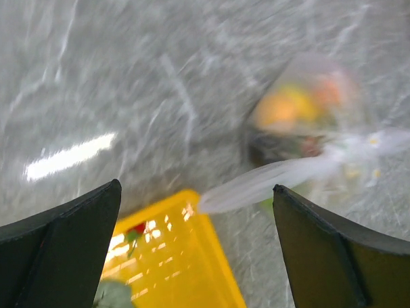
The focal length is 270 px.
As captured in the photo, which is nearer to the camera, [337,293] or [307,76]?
[337,293]

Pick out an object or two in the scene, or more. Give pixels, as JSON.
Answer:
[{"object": "bag", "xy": [309, 122]}]

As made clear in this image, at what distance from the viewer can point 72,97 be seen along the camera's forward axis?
0.346 metres

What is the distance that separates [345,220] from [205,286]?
36.7 centimetres

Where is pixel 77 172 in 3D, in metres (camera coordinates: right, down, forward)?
(-0.169, 0.025, 0.351)

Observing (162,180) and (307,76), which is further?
(307,76)

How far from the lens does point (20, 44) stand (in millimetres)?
327

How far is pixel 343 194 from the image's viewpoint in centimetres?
34.6

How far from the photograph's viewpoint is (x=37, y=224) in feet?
0.280

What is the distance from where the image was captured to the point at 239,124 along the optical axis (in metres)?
0.417

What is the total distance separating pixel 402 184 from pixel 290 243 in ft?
1.800

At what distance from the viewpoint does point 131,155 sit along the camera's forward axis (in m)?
0.371

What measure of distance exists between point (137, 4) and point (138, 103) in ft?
0.448

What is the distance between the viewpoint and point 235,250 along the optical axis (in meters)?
0.424

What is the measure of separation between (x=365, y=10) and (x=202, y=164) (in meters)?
0.418

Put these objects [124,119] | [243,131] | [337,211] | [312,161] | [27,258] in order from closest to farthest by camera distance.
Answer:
[27,258] → [312,161] → [124,119] → [243,131] → [337,211]

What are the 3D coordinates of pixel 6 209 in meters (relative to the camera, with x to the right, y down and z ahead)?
(-0.248, 0.069, 0.329)

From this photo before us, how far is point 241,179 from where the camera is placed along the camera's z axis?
30.1 cm
